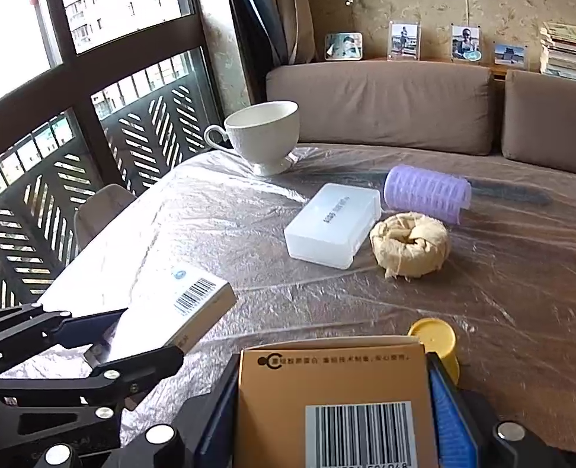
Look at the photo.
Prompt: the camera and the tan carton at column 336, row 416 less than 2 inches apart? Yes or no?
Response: No.

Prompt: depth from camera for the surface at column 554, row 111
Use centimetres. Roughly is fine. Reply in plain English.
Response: The depth of the surface at column 554, row 111 is 99 centimetres.

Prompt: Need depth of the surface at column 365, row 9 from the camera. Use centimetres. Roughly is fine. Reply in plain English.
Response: In this image, the depth of the surface at column 365, row 9 is roughly 140 centimetres.

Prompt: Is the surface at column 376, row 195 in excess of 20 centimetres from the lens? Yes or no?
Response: Yes.

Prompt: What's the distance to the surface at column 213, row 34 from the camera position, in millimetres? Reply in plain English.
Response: From the viewpoint of this photo, the surface at column 213, row 34 is 1405 millimetres away.

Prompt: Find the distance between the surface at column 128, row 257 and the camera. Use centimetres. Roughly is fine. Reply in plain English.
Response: The surface at column 128, row 257 sits 35 centimetres from the camera.

